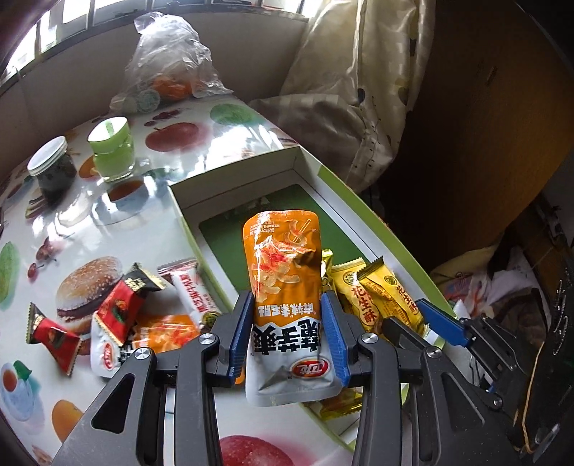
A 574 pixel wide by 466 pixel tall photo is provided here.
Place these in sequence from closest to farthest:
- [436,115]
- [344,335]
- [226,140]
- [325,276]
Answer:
[344,335], [325,276], [226,140], [436,115]

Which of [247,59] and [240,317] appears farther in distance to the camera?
[247,59]

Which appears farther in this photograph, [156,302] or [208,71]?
[208,71]

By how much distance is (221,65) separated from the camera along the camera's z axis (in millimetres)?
411

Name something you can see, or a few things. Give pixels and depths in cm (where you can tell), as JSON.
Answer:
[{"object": "green-lidded jar", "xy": [111, 151], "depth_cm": 17.0}, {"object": "white-and-red bar", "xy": [190, 290], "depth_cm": 13.9}, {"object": "curtain", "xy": [359, 90], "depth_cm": 41.4}, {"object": "plastic bag", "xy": [169, 65]}, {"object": "green-floored white box", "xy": [359, 201], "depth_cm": 19.9}, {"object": "orange-and-white snack pouch", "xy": [283, 272], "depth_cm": 12.2}]

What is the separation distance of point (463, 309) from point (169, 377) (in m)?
0.27

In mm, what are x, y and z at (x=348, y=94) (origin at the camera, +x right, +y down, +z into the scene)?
(171, -398, 488)

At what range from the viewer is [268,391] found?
0.304 ft

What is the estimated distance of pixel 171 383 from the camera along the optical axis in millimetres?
62

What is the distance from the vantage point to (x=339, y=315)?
0.309ft

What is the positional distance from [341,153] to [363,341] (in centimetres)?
53.6

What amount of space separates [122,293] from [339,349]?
14.8 centimetres

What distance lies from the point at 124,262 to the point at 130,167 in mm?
126

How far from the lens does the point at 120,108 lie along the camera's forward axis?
26.5 cm

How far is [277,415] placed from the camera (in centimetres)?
12.0

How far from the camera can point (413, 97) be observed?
419 millimetres

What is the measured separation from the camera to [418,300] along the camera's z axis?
0.15 m

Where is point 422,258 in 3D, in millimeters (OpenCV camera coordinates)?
(608, 78, 844)
